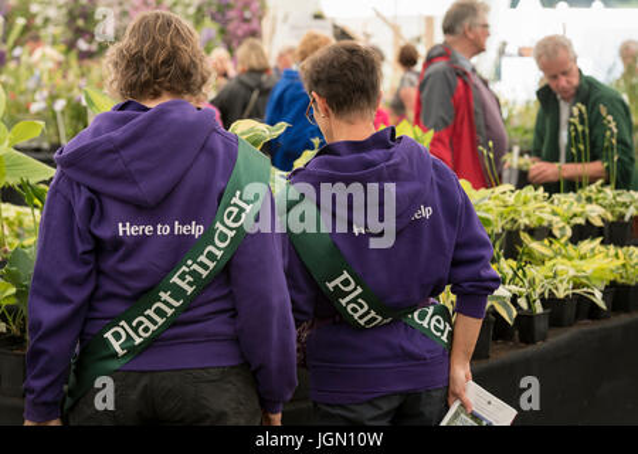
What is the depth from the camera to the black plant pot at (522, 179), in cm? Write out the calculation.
Edge pixels: (522, 169), (522, 188)
Physical span across the view ≈ 11.2 cm
Apparent span = 188 - 169 = 19 px
Focal length ≈ 850 px
Depth = focal length · physical span / apparent span = 850 · 11.2 / 19 = 501.1 cm
